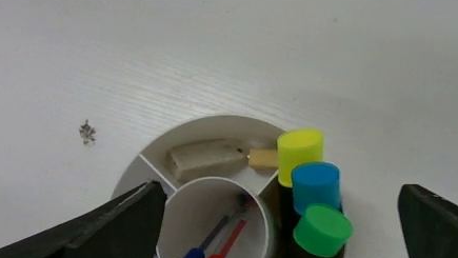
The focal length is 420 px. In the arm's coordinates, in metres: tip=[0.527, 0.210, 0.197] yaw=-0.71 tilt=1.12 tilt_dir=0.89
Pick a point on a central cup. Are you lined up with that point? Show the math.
Central cup: at (221, 199)
Spot straight below the gripper: (293, 212)
Gap right in the picture ≈ -0.043 m
Gap up in the picture ≈ 0.008 m
Picture right, in the arm's axes = (cos(yaw), sin(yaw)) = (cos(-0.71), sin(-0.71)) = (0.758, -0.652)
Picture up, in the arm's axes = (-sin(yaw), cos(yaw)) = (0.652, 0.758)
Move = gap right × picture right + gap up × picture up = -0.043 × (0.758, -0.652) + 0.008 × (0.652, 0.758) = (-0.027, 0.034) m
New position = tip + move = (0.527, 0.210) + (-0.027, 0.034) = (0.500, 0.244) m
Distance to move = √((-0.027)² + 0.034²) = 0.043 m
Lined up (within 0.02 m)? 0.043 ≥ 0.02, so no
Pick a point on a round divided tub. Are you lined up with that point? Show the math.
Round divided tub: at (141, 161)
Spot straight below the gripper: (293, 212)
Gap right in the picture ≈ -0.095 m
Gap up in the picture ≈ 0.032 m
Picture right, in the arm's axes = (cos(yaw), sin(yaw)) = (cos(-0.71), sin(-0.71)) = (0.758, -0.652)
Picture up, in the arm's axes = (-sin(yaw), cos(yaw)) = (0.652, 0.758)
Move = gap right × picture right + gap up × picture up = -0.095 × (0.758, -0.652) + 0.032 × (0.652, 0.758) = (-0.051, 0.086) m
New position = tip + move = (0.527, 0.210) + (-0.051, 0.086) = (0.476, 0.296) m
Distance to move = √((-0.051)² + 0.086²) = 0.100 m
Lined up (within 0.02 m)? 0.100 ≥ 0.02, so no
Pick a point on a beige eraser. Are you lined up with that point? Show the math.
Beige eraser: at (203, 159)
Spot straight below the gripper: (293, 212)
Gap right in the picture ≈ -0.061 m
Gap up in the picture ≈ 0.037 m
Picture right, in the arm's axes = (cos(yaw), sin(yaw)) = (cos(-0.71), sin(-0.71)) = (0.758, -0.652)
Picture up, in the arm's axes = (-sin(yaw), cos(yaw)) = (0.652, 0.758)
Move = gap right × picture right + gap up × picture up = -0.061 × (0.758, -0.652) + 0.037 × (0.652, 0.758) = (-0.022, 0.068) m
New position = tip + move = (0.527, 0.210) + (-0.022, 0.068) = (0.505, 0.278) m
Distance to move = √((-0.022)² + 0.068²) = 0.071 m
Lined up (within 0.02 m)? 0.071 ≥ 0.02, so no
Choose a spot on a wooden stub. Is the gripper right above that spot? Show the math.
Wooden stub: at (262, 159)
Spot straight below the gripper: (293, 212)
Gap right in the picture ≈ -0.023 m
Gap up in the picture ≈ 0.041 m
Picture right, in the arm's axes = (cos(yaw), sin(yaw)) = (cos(-0.71), sin(-0.71)) = (0.758, -0.652)
Picture up, in the arm's axes = (-sin(yaw), cos(yaw)) = (0.652, 0.758)
Move = gap right × picture right + gap up × picture up = -0.023 × (0.758, -0.652) + 0.041 × (0.652, 0.758) = (0.009, 0.046) m
New position = tip + move = (0.527, 0.210) + (0.009, 0.046) = (0.536, 0.256) m
Distance to move = √(0.009² + 0.046²) = 0.047 m
Lined up (within 0.02 m)? 0.047 ≥ 0.02, so no
